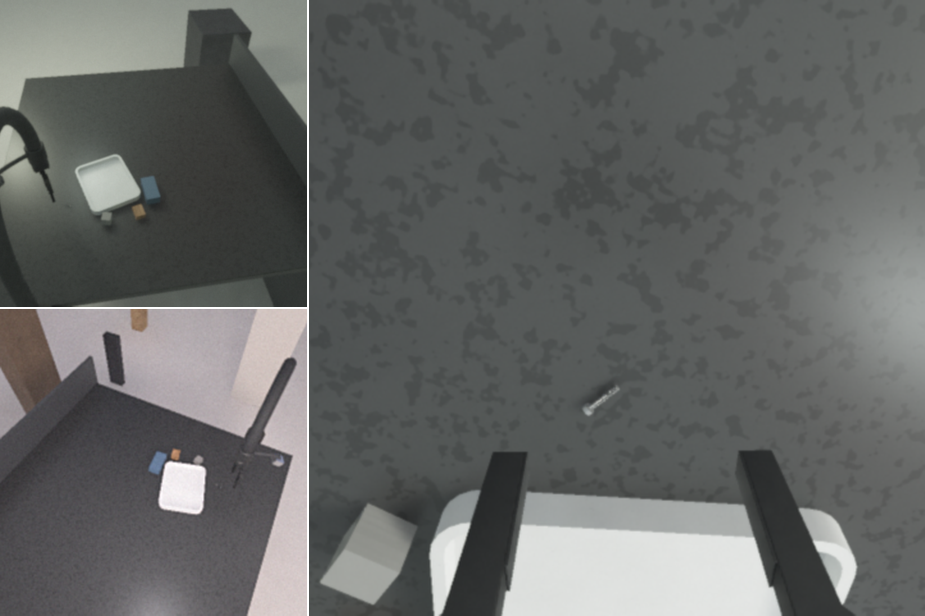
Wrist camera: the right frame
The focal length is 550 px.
sideways move to the block (metres; count right as positive)	-0.130
gripper-frame up/down to the block (metres; use signs: + is up)	-0.118
jaw tips to the bolt forward along the tool axis (metres)	0.089
forward distance from the jaw tips along the approach axis to the block (metres)	0.066
